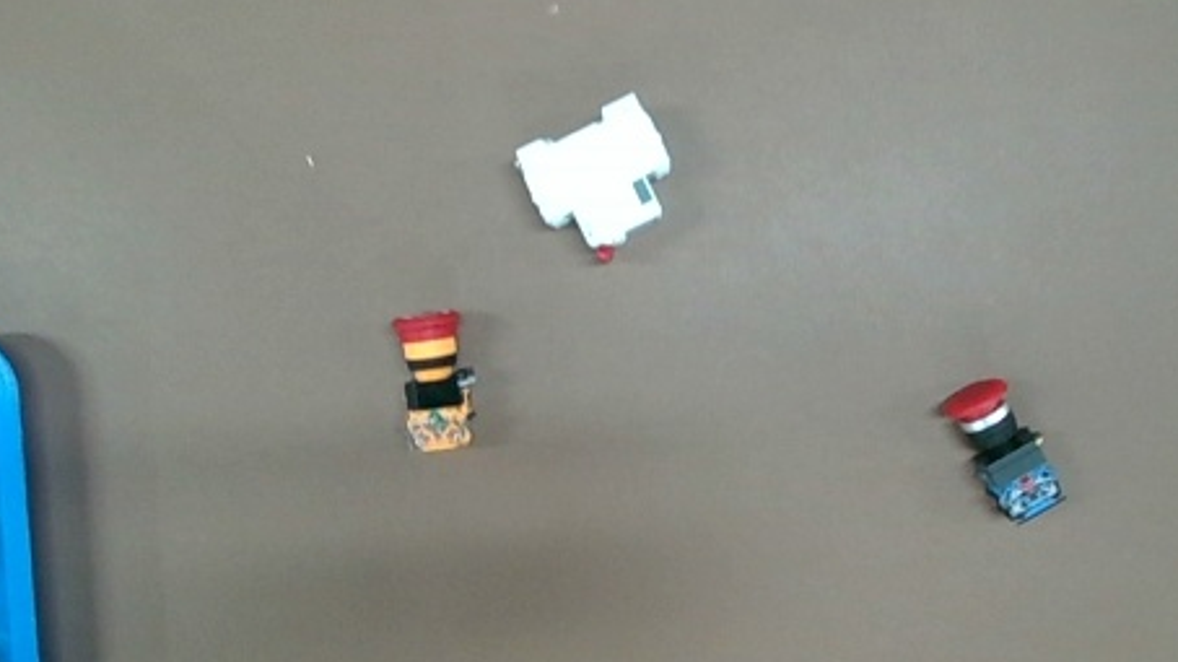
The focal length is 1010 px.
(1) Would the gripper, opening to 4 centimeters, be wide enough for the white breaker?
[a] No
[b] Yes
Solution: a
(2) Which side of the image should the blue-bodied red button located at x=1002, y=455 move toward to become horizontally centred?
[a] right
[b] left
Solution: b
(3) Where is the white breaker relative to the blue-bodied red button located at x=1002, y=455 in the image, left or right?
[a] left
[b] right
Solution: a
(4) relative to the blue-bodied red button located at x=1002, y=455, is the white breaker down or up in the photo
[a] down
[b] up
Solution: b
(5) Looking at the picture, would you say the blue-bodied red button located at x=1002, y=455 is left or right of the orange-and-red button located at x=439, y=382?
[a] right
[b] left
Solution: a
(6) is the orange-and-red button located at x=439, y=382 down or up from the white breaker in the photo? pick one
[a] down
[b] up
Solution: a
